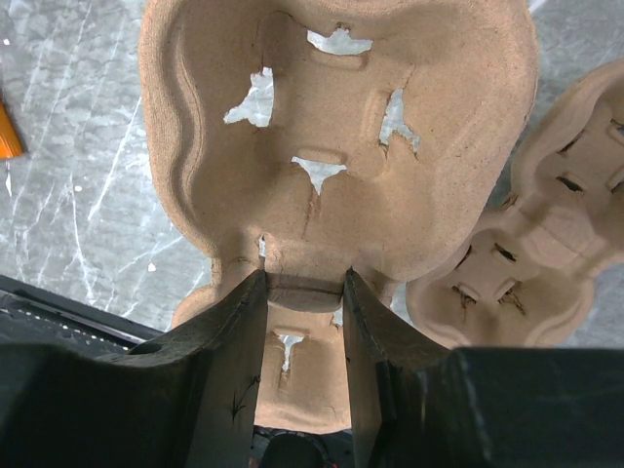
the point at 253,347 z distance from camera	115 mm
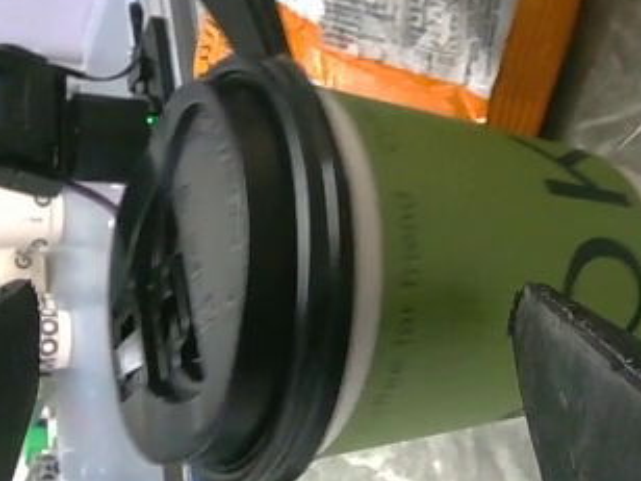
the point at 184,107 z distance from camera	165 mm
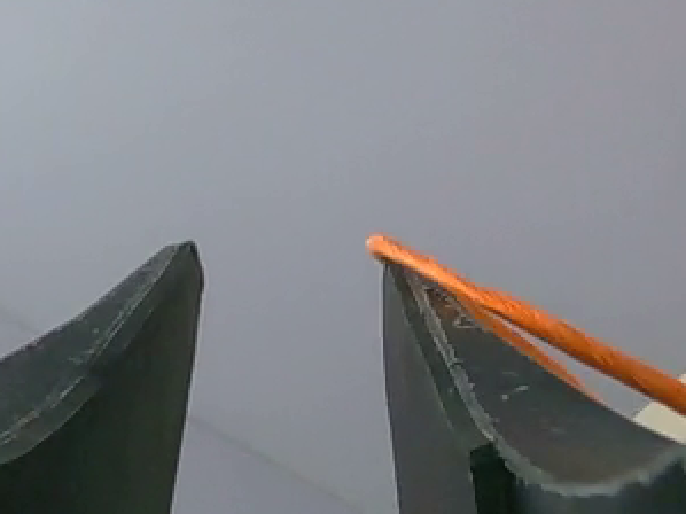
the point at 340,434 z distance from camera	506 mm
